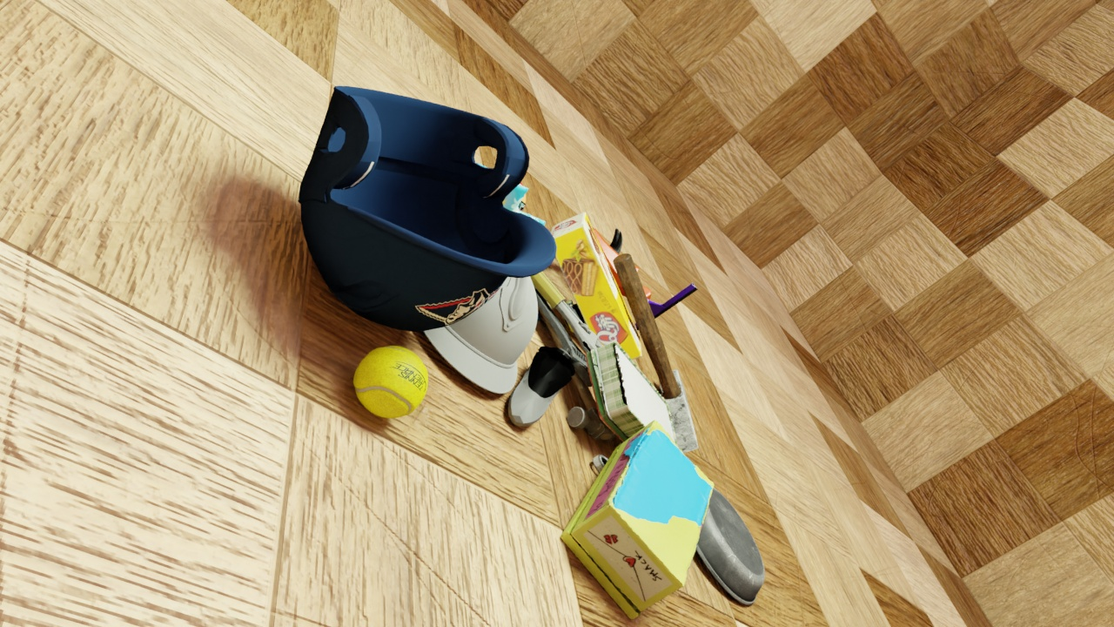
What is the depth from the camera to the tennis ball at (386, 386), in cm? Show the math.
Opposite edges: (352, 381), (428, 381)
True span parallel to the image plane ≈ 6.9 cm
Span in the image = 428 − 352 = 76 px
Focal length ≈ 800 px
Depth = focal length × true span / span in the image = 800 × 6.9 / 76 = 72.6 cm
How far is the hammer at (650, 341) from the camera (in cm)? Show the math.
Opposite edges: (622, 254), (693, 451)
True span parallel to the image plane ≈ 33.3 cm
Span in the image = √((693 − 622)² + (451 − 254)²) = 209 px
Depth = focal length × true span / span in the image = 800 × 33.3 / 209 = 127.5 cm
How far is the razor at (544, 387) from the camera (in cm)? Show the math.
Opposite edges: (563, 351), (515, 426)
True span parallel to the image plane ≈ 10.9 cm
Span in the image = √((563 − 515)² + (426 − 351)²) = 89 px
Depth = focal length × true span / span in the image = 800 × 10.9 / 89 = 98.0 cm
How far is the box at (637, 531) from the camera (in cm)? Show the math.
Opposite edges: (589, 571), (698, 468)
True span parallel to the image plane ≈ 17.3 cm
Span in the image = √((698 − 589)² + (571 − 468)²) = 150 px
Depth = focal length × true span / span in the image = 800 × 17.3 / 150 = 92.3 cm
